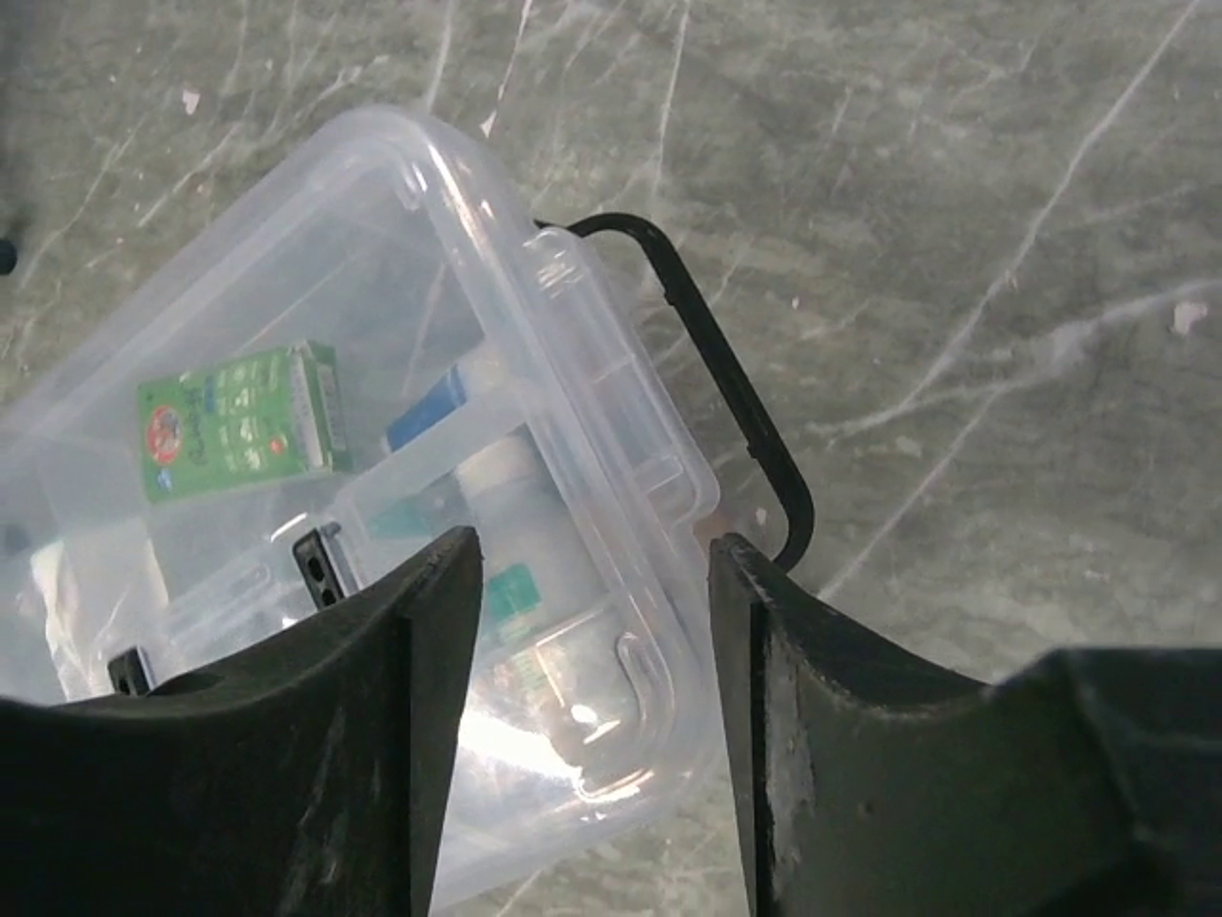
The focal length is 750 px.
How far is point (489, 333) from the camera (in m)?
0.160
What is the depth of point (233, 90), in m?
0.364
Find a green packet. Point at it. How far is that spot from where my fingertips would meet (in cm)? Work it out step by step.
Where the fingertips would meet: pixel (609, 538), depth ~ 14.9 cm
Green packet: pixel (256, 419), depth ~ 18.5 cm
Ahead = object depth - fingertip depth = 18.5 - 14.9 = 3.6 cm
Right of the fingertips ~ -8.8 cm
Down from the fingertips ~ -2.5 cm
Straight-line distance = sqrt(ahead**2 + right**2 + down**2) = sqrt(3.6**2 + (-8.8)**2 + (-2.5)**2) = 9.8 cm
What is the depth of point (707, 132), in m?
0.275
